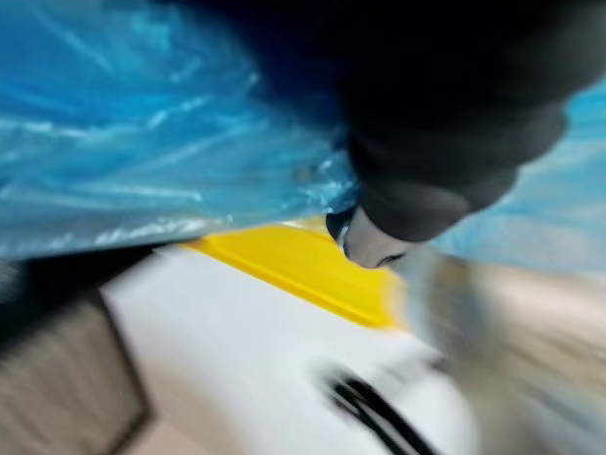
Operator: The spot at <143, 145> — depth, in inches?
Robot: About 3.3 inches.
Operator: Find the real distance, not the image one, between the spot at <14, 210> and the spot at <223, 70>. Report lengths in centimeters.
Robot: Somewhere around 12.3 centimeters.
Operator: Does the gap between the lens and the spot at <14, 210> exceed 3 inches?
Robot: yes
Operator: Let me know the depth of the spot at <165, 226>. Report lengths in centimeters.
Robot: Its depth is about 14.8 centimeters.
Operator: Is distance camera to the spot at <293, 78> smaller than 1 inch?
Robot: no
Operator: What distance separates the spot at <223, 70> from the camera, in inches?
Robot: Maybe 2.4 inches.
